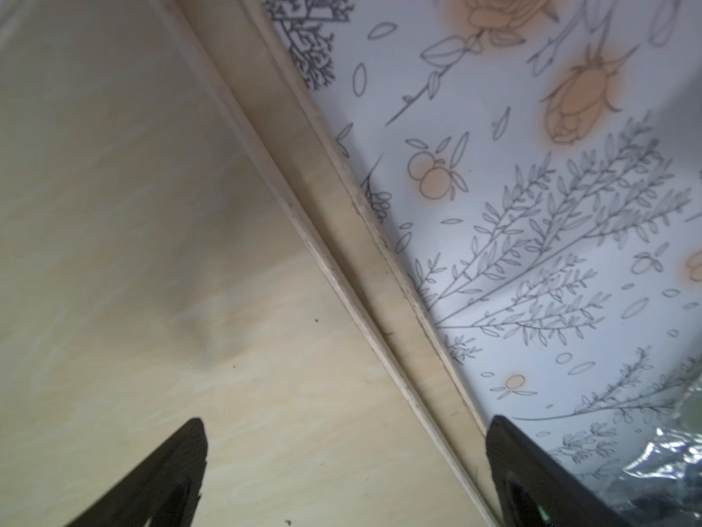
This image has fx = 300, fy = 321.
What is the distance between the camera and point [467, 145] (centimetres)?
approx. 9.6 cm

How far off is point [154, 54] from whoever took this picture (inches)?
approx. 3.2 in

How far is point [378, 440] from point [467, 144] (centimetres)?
approx. 13.0 cm

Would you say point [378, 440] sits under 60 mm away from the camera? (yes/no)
no

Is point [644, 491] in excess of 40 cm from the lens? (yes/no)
no

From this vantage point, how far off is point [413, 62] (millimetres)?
approx. 86 mm

